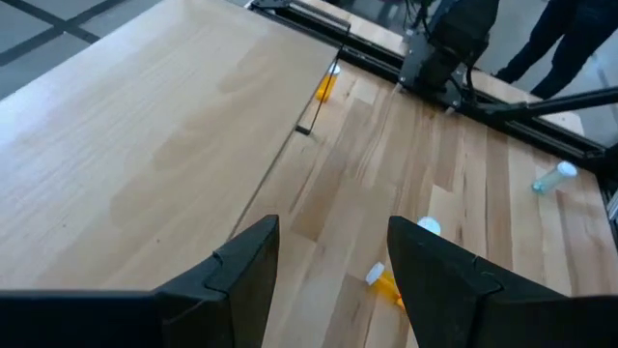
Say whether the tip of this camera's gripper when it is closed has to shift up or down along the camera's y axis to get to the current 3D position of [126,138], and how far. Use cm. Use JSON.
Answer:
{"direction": "up", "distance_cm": 4.7}

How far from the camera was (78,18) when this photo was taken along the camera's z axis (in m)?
1.681

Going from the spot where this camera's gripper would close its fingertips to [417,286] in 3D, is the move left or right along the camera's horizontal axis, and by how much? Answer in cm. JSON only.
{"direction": "right", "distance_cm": 1.9}

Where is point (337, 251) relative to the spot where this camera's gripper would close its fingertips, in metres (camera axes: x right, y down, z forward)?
(0.023, 0.073, 0.275)

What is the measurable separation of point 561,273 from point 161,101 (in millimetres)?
557

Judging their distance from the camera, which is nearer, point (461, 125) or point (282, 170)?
point (282, 170)

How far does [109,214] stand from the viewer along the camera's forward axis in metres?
0.200

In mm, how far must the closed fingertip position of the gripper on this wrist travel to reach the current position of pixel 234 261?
48

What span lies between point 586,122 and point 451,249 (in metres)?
0.824

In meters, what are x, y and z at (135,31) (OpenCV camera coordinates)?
(-0.172, -0.143, 0.305)

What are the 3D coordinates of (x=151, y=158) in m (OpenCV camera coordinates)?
(-0.118, -0.014, 0.230)

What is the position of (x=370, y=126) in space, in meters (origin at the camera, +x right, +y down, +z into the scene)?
(0.099, -0.084, 0.524)

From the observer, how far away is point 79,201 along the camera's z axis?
0.656 ft

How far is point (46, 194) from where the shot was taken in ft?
0.648

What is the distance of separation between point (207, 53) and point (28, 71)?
5.464 feet

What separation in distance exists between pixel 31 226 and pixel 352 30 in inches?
25.70

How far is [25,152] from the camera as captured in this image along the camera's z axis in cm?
21.0

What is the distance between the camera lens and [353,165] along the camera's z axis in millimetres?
468

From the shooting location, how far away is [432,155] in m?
0.521

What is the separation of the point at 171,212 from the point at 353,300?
23.4 cm

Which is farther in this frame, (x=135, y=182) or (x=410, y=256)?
(x=135, y=182)

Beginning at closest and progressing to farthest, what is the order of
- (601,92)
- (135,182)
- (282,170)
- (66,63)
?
(135,182), (66,63), (282,170), (601,92)

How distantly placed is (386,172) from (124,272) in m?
0.374

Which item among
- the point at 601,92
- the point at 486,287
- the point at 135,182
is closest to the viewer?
the point at 486,287

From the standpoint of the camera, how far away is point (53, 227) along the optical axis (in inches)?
7.39

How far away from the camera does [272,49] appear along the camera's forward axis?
337 millimetres

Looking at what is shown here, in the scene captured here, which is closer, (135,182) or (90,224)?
(90,224)
